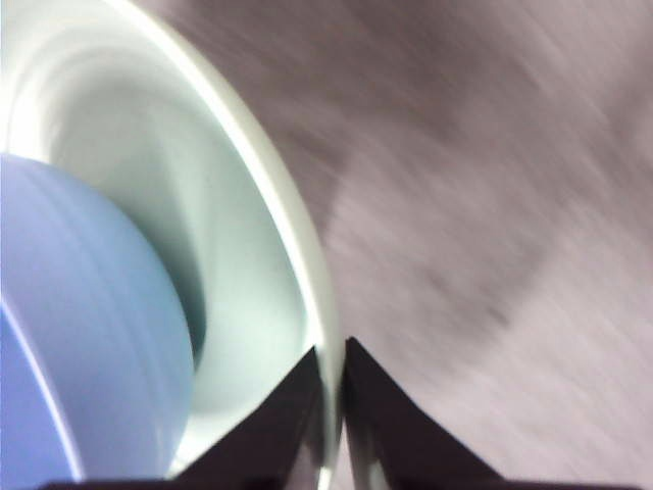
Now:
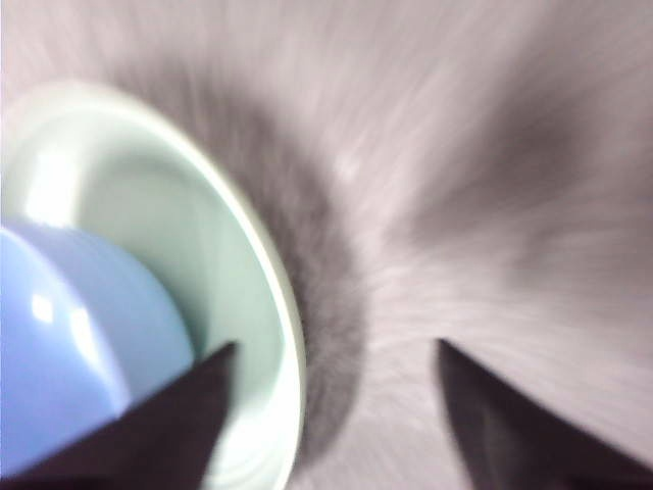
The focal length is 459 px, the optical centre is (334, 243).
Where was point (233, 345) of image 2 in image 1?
on the gripper
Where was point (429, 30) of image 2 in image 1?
out of view
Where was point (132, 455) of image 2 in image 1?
on the gripper
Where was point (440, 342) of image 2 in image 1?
on the gripper
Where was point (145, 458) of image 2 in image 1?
on the gripper
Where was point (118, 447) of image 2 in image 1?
on the gripper
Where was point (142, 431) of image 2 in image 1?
on the gripper
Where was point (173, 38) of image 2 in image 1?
out of view
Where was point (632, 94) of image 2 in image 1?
out of view
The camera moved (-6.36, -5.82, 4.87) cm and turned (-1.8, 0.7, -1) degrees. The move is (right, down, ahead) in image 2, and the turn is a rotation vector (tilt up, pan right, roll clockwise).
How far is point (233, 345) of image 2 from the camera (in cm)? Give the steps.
In image 1: it moves with the camera, so can't triangulate
Estimated depth ≈ 11.8 cm
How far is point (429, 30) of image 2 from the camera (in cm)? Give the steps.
In image 1: out of view, so can't triangulate
Estimated depth ≈ 14.2 cm
